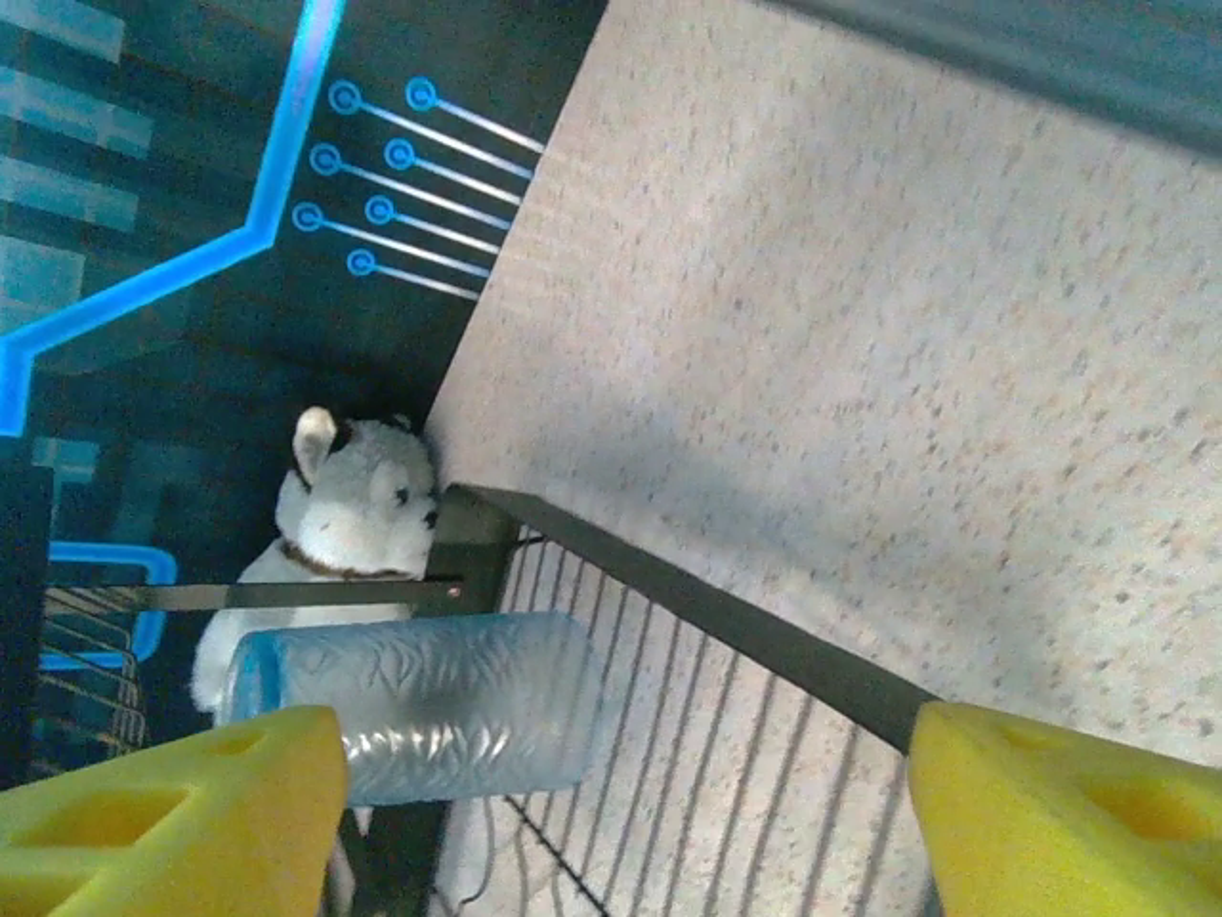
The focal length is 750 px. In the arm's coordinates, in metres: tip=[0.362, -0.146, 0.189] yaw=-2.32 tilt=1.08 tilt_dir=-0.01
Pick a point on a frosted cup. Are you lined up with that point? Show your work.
Frosted cup: pixel (482, 705)
Going straight down, the gripper lands at: (1141, 693)
Error right in the image ≈ -0.198 m
Error up in the image ≈ -0.007 m
Image right, in the arm's axes = (cos(yaw), sin(yaw)) = (cos(-2.32), sin(-2.32)) = (-0.681, -0.732)
Image up, in the arm's axes = (-sin(yaw), cos(yaw)) = (0.732, -0.681)
Move = error right · image right + error up · image up = -0.198 · (-0.681, -0.732) + (-0.007) · (0.732, -0.681) = (0.130, 0.150) m
Target = tip + move = (0.362, -0.146) + (0.130, 0.150) = (0.492, 0.004) m
Distance to move = √(0.130² + 0.150²) = 0.198 m
Lined up (within 0.02 m)? 0.198 ≥ 0.02, so no
